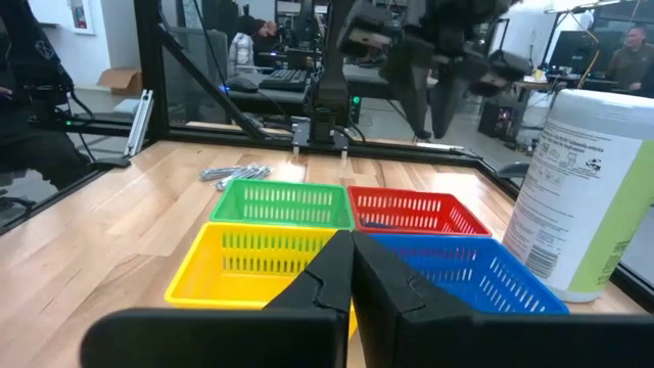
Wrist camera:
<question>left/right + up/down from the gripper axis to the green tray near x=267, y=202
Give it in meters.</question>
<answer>0.088 m left, 0.121 m down</answer>
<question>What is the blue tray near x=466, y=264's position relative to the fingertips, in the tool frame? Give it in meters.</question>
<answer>0.143 m right, 0.149 m down, 0.210 m forward</answer>
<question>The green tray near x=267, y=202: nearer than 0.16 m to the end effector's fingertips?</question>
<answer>No</answer>
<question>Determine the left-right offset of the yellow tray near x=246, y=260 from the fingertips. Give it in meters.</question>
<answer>0.091 m left</answer>
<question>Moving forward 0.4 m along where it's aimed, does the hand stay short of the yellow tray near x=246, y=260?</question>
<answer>No</answer>
